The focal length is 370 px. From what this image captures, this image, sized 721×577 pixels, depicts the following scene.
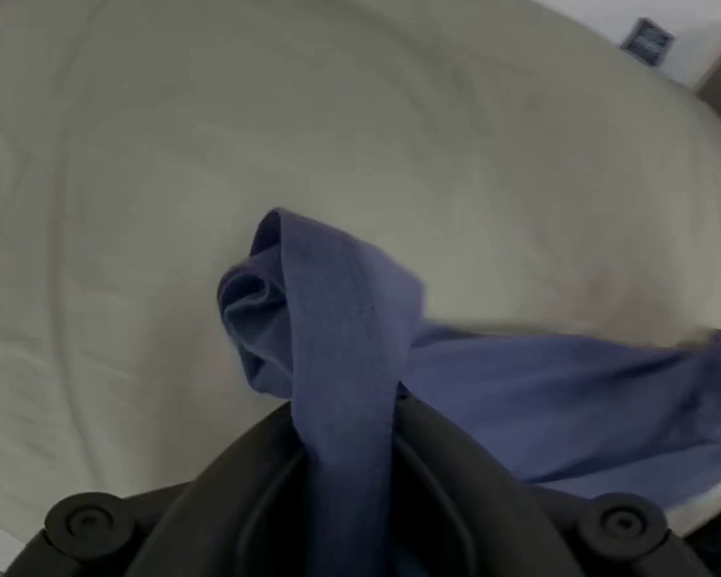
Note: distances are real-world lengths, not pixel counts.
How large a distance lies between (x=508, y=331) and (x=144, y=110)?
32.4 cm

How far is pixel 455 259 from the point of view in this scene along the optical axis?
25.7 cm

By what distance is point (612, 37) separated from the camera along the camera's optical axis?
820 millimetres

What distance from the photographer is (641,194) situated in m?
0.382

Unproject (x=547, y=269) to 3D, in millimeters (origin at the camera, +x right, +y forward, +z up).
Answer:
(153, 278, 11)

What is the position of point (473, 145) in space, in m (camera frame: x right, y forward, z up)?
(0.108, 0.315, 0.131)

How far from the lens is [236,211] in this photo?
226mm

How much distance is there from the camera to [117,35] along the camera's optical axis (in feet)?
0.851

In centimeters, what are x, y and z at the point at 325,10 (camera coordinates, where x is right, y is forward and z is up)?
(-4.4, 36.2, 34.0)

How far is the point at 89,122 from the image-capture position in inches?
8.56

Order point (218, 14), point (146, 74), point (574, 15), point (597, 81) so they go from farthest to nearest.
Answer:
point (574, 15)
point (597, 81)
point (218, 14)
point (146, 74)

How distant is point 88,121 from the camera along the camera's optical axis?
0.217m

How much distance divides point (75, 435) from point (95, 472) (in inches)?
0.88

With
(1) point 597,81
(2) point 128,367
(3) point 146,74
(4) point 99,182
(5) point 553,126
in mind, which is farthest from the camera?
(1) point 597,81

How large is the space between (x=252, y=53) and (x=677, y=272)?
1.765 feet

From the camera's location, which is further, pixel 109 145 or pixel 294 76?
pixel 294 76

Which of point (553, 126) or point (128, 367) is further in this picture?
point (553, 126)

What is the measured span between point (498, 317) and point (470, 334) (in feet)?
0.096

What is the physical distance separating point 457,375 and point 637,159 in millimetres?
487

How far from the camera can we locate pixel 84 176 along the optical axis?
0.203m

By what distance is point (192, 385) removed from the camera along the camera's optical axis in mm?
181

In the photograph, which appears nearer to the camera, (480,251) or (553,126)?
(480,251)

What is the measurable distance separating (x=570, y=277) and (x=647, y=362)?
108 mm
